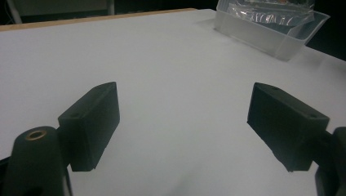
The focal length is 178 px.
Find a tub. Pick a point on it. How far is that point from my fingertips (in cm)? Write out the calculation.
Where the fingertips would meet: at (180, 90), depth ≈ 10.8 cm
Tub: at (265, 37), depth ≈ 40.9 cm
Forward = object depth - fingertip depth = 40.9 - 10.8 = 30.1 cm
Right of the fingertips ≈ 21.0 cm
Down from the fingertips ≈ -13.7 cm
Straight-line distance = √(forward² + right² + down²) = √(30.1² + 21.0² + (-13.7)²) = 39.2 cm
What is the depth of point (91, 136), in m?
0.071
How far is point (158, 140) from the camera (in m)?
0.184
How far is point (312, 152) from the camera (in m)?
0.072
